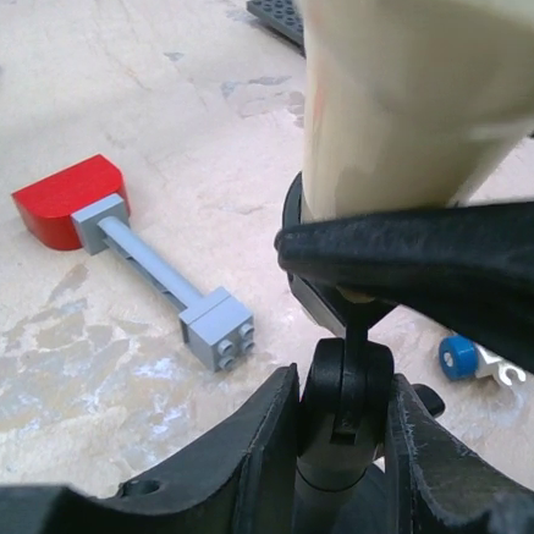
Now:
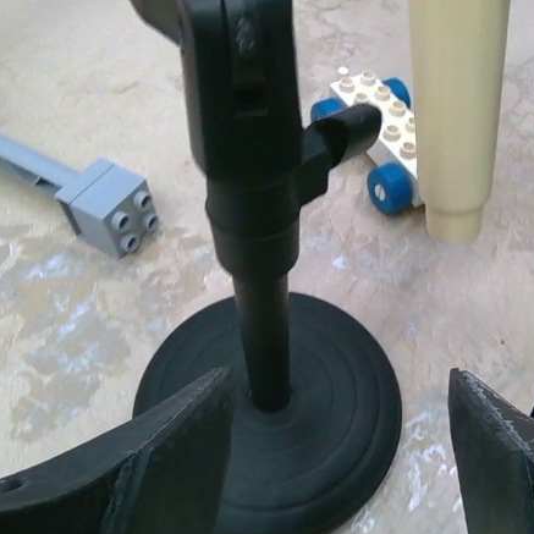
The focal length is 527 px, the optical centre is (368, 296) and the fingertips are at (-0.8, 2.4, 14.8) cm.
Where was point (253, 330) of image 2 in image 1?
[307, 519]
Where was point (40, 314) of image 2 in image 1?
[141, 411]
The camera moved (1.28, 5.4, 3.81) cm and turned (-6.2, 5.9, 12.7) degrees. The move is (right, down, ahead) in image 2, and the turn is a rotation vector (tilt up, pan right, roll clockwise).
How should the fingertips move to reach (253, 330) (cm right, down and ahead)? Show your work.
Same point in image 1: (307, 519)
Lens distortion: small
Without the rotation = (307, 519) rotated by (6.2, -5.9, -12.7) degrees = (298, 471)
Shift in y = 471 − 330 = 141 px
Pixels from centre = 471 − 296 = 175 px
Depth = (focal length × move down − pixels from centre × move ahead) ÷ shift = (527 × 5.4 − 175 × 3.81) ÷ 141 = (2845.8 − 666.75) ÷ 141 = 2179.05 ÷ 141 = 15.5 cm
Right of the camera = (x − centre x) × depth ÷ focal length = (253 − 368) × 15.5 ÷ 527 = -3.4 cm
Down from the camera = (y − centre y) × depth ÷ focal length = (330 − 296) × 15.5 ÷ 527 = 1.0 cm
From the fingertips = (right, down, depth) − fingertips = (-3.4, 1.0, 15.5) − (-0.8, 2.4, 14.8) = (-2.6, -1.4, 0.7) cm
Is that point where the fingertips would close? no
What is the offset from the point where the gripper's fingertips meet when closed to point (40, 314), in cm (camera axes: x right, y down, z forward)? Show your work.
Same point in image 1: (141, 411)
Lens distortion: small
Without the rotation = (141, 411) rotated by (6.2, -5.9, -12.7) degrees = (106, 411)
Shift in y = 411 − 314 = 97 px
Pixels from centre = 411 − 296 = 115 px
Depth = (focal length × move down − pixels from centre × move ahead) ÷ shift = (527 × 5.4 − 115 × 3.81) ÷ 97 = (2845.8 − 438.15) ÷ 97 = 2407.65 ÷ 97 = 24.8 cm
Right of the camera ≈ -15.6 cm
Down from the camera ≈ 0.9 cm
From the fingertips = (right, down, depth) − fingertips = (-15.6, 0.9, 24.8) − (-0.8, 2.4, 14.8) = (-14.8, -1.5, 10.0) cm
Is that point where the fingertips would close? no
